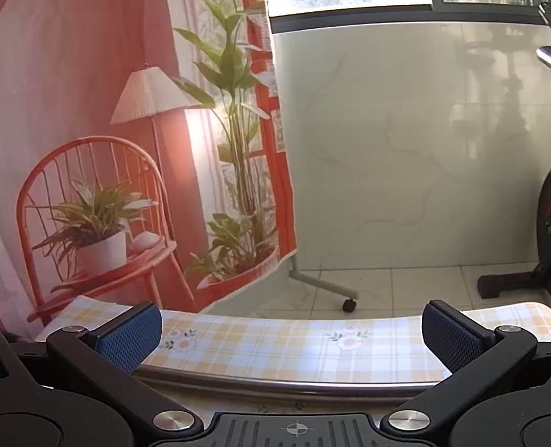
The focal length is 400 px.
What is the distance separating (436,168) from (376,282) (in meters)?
0.508

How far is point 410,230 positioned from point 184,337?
1131 millimetres

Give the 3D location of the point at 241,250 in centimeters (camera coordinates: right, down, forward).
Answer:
(-10.8, 8.7, 128.0)

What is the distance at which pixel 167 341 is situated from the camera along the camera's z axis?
64.1 cm

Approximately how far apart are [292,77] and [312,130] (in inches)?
8.32

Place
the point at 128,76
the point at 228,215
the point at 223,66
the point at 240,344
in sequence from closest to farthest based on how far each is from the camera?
the point at 240,344 → the point at 128,76 → the point at 223,66 → the point at 228,215

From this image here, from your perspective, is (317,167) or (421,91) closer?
(421,91)

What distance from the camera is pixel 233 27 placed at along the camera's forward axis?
108.5 cm

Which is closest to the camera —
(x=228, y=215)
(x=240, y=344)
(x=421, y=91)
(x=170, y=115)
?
(x=240, y=344)

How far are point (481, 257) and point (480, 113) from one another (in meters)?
0.601

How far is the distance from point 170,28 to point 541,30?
1.292m

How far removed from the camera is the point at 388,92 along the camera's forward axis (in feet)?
4.397

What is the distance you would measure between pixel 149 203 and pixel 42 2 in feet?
1.890

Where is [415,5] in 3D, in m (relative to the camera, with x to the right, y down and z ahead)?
(0.520, -0.821, 1.280)

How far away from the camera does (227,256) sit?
1.245 m

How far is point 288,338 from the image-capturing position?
617 millimetres

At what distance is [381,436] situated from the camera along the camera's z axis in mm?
55

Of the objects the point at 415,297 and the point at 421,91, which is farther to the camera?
the point at 415,297

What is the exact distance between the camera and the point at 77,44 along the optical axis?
76.6cm

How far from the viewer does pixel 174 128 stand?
39.94 inches

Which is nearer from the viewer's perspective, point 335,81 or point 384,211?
point 335,81

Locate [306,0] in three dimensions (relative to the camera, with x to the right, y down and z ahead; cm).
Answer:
(11.1, -86.1, 137.0)

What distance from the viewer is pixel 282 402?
0.487 m
